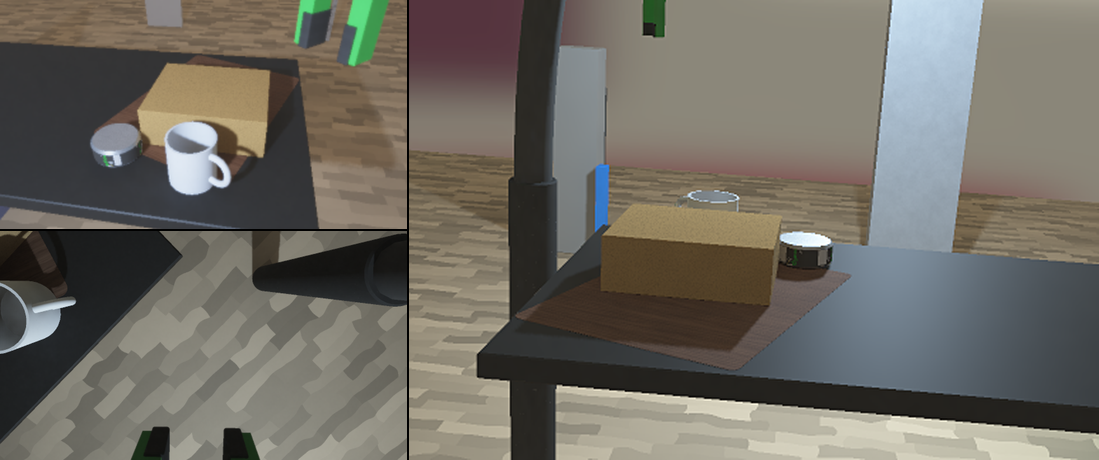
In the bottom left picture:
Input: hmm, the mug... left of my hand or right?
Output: left
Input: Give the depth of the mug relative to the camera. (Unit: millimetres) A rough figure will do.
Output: 345
